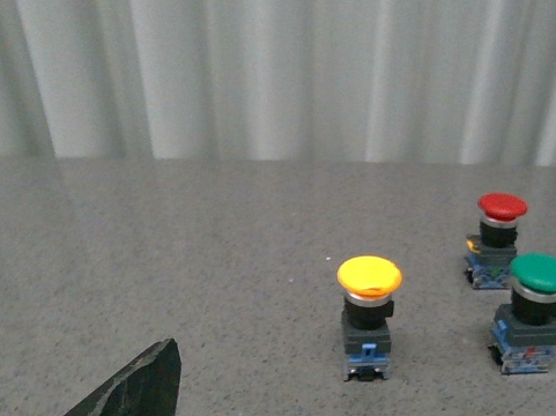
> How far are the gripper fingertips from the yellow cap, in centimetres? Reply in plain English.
The distance from the fingertips to the yellow cap is 17.2 cm.
